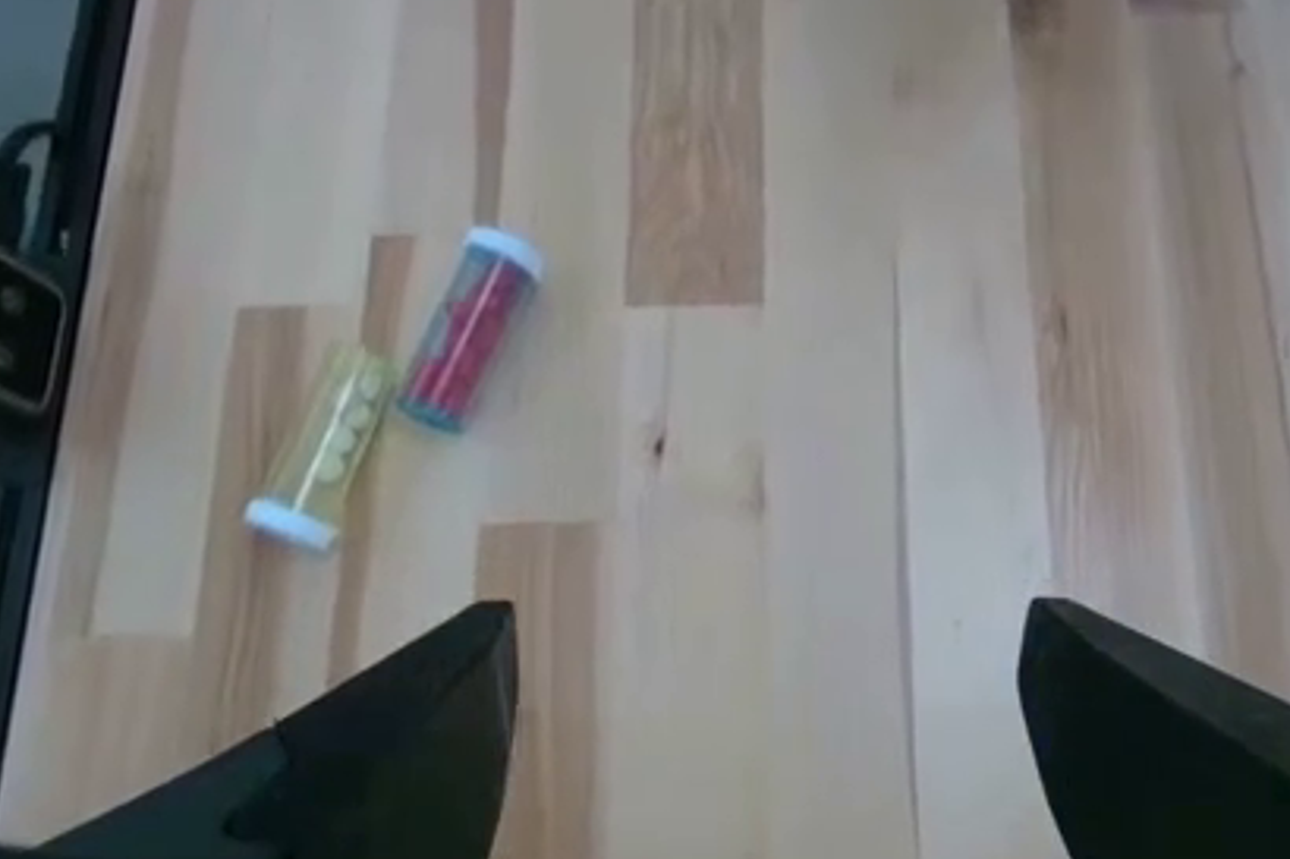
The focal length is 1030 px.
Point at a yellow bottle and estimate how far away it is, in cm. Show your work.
Pixel: (300, 508)
Opposite edges: (284, 539), (375, 356)
Apparent size = sqrt((375 - 284)^2 + (539 - 356)^2) = 204 px
True size ≈ 6.4 cm
Depth = focal length * true size / apparent size = 1030 * 6.4 / 204 = 32.3 cm
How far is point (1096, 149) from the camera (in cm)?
34.8
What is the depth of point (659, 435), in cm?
32.7
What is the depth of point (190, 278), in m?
0.347
